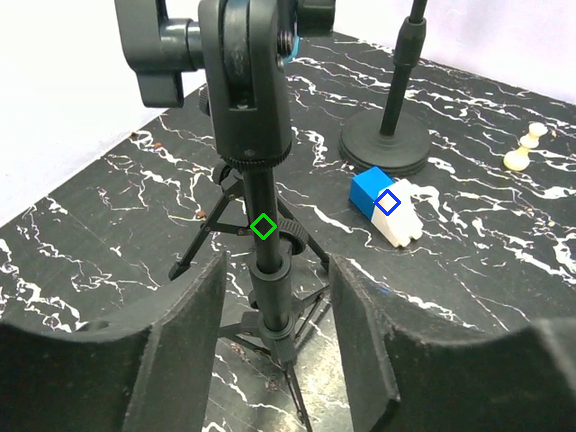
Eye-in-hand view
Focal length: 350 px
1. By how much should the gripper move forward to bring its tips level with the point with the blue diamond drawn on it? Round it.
Approx. 0.14 m
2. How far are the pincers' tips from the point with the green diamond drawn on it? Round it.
Approx. 0.03 m
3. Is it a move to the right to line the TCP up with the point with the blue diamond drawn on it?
Yes
